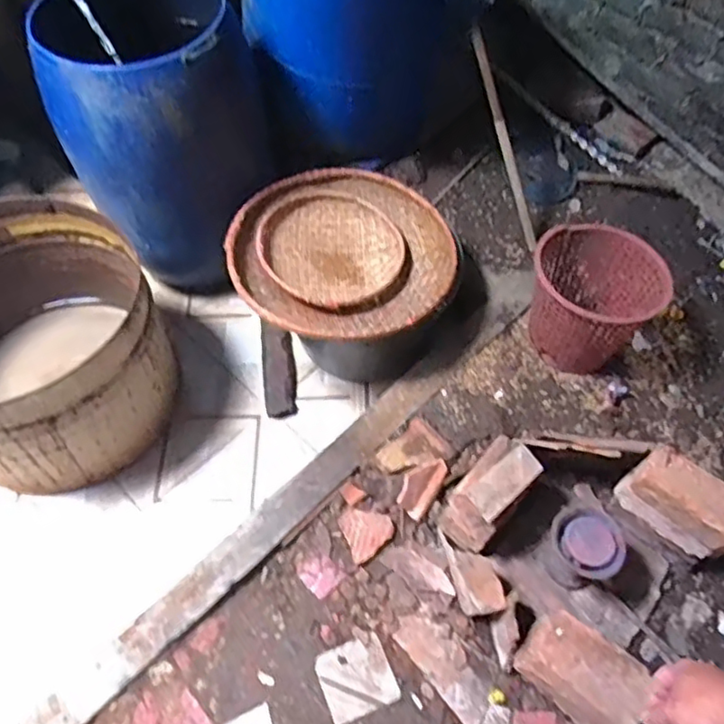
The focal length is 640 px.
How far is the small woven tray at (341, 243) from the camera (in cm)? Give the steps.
Endpoints: (255, 251), (409, 251)
Physical span ~ 39.5 cm
Span in the image = 409 - 255 = 154 px
Distance = focal length * physical span / span in the image = 640 * 39.5 / 154 = 164.2 cm
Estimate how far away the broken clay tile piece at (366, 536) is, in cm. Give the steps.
Endpoints: (347, 507), (369, 560)
Physical span ~ 12.4 cm
Span in the image = sqrt((369 - 347)**2 + (560 - 507)**2) = 57 px
Distance = focal length * physical span / span in the image = 640 * 12.4 / 57 = 139.2 cm
